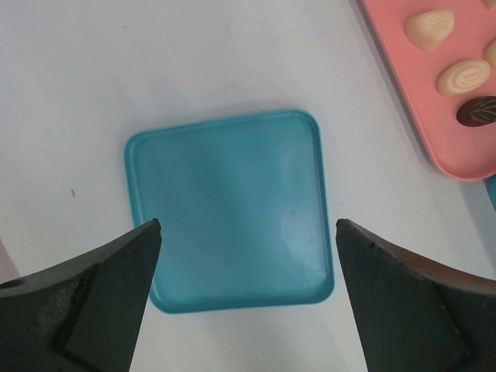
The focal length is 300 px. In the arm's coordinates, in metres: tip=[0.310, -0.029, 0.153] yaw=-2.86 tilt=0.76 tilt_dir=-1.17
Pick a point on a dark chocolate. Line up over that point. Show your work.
Dark chocolate: pixel (476, 112)
Where the gripper would land: (266, 187)
Offset right in the picture ~ 0.177 m
Offset up in the picture ~ 0.065 m
Picture right, in the arm's axes = (cos(yaw), sin(yaw)) = (cos(-2.86), sin(-2.86)) = (-0.961, -0.278)
Picture up, in the arm's axes = (-sin(yaw), cos(yaw)) = (0.278, -0.961)
Move = offset right * picture right + offset up * picture up = 0.177 * (-0.961, -0.278) + 0.065 * (0.278, -0.961) = (-0.152, -0.112) m
Target = tip + move = (0.310, -0.029) + (-0.152, -0.112) = (0.158, -0.141) m
Distance to move = sqrt((-0.152)**2 + (-0.112)**2) = 0.189 m
Lined up already (within 0.02 m)? 0.189 >= 0.02, so no
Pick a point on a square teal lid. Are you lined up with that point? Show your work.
Square teal lid: pixel (233, 189)
Where the gripper would land: (266, 187)
Offset right in the picture ~ -0.032 m
Offset up in the picture ~ -0.002 m
Picture right, in the arm's axes = (cos(yaw), sin(yaw)) = (cos(-2.86), sin(-2.86)) = (-0.961, -0.278)
Picture up, in the arm's axes = (-sin(yaw), cos(yaw)) = (0.278, -0.961)
Move = offset right * picture right + offset up * picture up = -0.032 * (-0.961, -0.278) + (-0.002) * (0.278, -0.961) = (0.030, 0.011) m
Target = tip + move = (0.310, -0.029) + (0.030, 0.011) = (0.340, -0.018) m
Distance to move = sqrt(0.030**2 + 0.011**2) = 0.032 m
Lined up (within 0.02 m)? 0.032 >= 0.02, so no
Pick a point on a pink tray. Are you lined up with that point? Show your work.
Pink tray: pixel (460, 150)
Where the gripper would land: (266, 187)
Offset right in the picture ~ 0.174 m
Offset up in the picture ~ 0.034 m
Picture right, in the arm's axes = (cos(yaw), sin(yaw)) = (cos(-2.86), sin(-2.86)) = (-0.961, -0.278)
Picture up, in the arm's axes = (-sin(yaw), cos(yaw)) = (0.278, -0.961)
Move = offset right * picture right + offset up * picture up = 0.174 * (-0.961, -0.278) + 0.034 * (0.278, -0.961) = (-0.158, -0.081) m
Target = tip + move = (0.310, -0.029) + (-0.158, -0.081) = (0.152, -0.110) m
Distance to move = sqrt((-0.158)**2 + (-0.081)**2) = 0.178 m
Lined up (within 0.02 m)? 0.178 >= 0.02, so no
